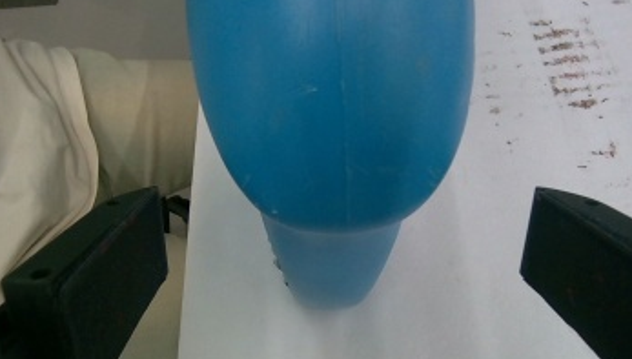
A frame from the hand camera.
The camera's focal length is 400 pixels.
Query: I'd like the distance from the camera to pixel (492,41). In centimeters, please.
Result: 26.2 cm or so.
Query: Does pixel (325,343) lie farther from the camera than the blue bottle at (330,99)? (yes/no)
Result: yes
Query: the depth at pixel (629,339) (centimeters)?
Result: That's 7.0 cm.
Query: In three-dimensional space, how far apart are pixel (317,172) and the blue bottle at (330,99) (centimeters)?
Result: Looks like 1.2 cm.
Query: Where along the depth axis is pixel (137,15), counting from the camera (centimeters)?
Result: Close to 107.6 cm.
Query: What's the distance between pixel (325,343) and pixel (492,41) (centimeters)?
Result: Somewhere around 21.5 cm.
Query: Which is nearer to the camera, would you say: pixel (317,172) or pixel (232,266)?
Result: Pixel (317,172) sits closer.
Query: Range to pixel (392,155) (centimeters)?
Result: It's roughly 6.4 cm from the lens.
